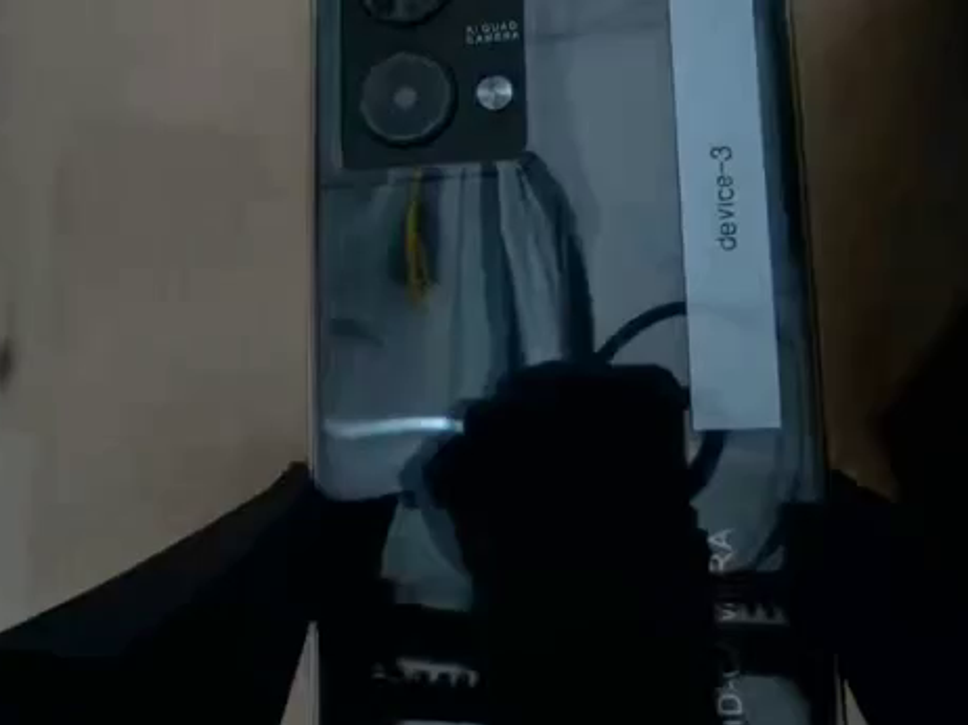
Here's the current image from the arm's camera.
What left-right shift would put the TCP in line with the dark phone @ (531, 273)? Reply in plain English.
The lateral move that lines the hand up with the dark phone @ (531, 273) is 6 millimeters to the left.

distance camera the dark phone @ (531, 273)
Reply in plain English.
The distance between the lens and the dark phone @ (531, 273) is 90 millimeters.

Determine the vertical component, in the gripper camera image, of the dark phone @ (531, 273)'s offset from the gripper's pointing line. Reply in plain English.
The vertical component of the dark phone @ (531, 273)'s offset from the gripper axis, in the wrist image, is 37 millimeters up.

